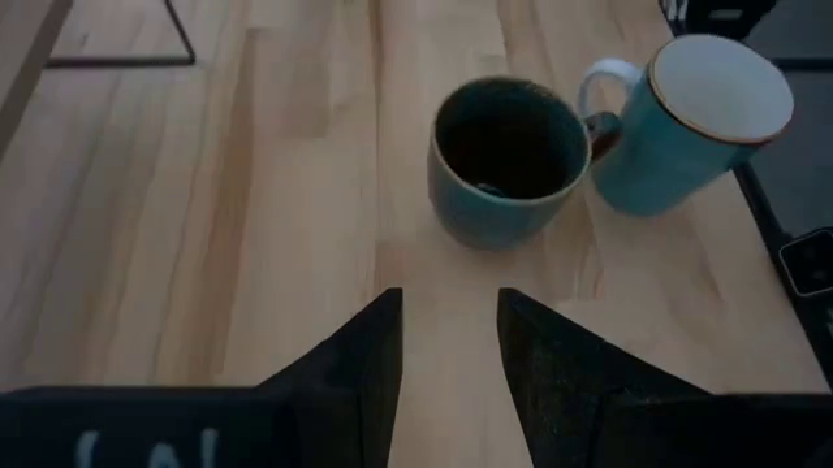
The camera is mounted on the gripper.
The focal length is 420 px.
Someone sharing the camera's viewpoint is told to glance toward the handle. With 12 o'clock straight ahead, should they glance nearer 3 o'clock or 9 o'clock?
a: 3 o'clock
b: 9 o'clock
a
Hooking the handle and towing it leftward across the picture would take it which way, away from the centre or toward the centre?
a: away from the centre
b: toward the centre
b
